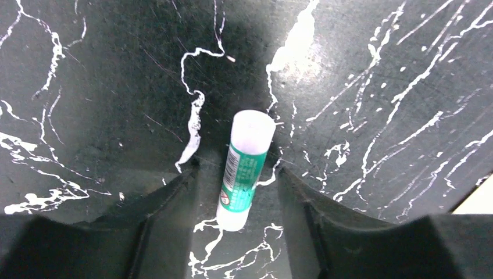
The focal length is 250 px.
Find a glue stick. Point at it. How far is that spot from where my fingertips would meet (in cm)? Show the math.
Where the fingertips would meet: at (237, 171), depth ≈ 14.9 cm
Glue stick: at (254, 125), depth ≈ 12.2 cm
Ahead = object depth - fingertip depth = 12.2 - 14.9 = -2.7 cm
Right of the fingertips ≈ 0.8 cm
Down from the fingertips ≈ -2.6 cm
Distance = √(ahead² + right² + down²) = √((-2.7)² + 0.8² + (-2.6)²) = 3.8 cm
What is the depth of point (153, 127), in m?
0.126
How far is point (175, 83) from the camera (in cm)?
11.2
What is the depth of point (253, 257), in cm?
23.5
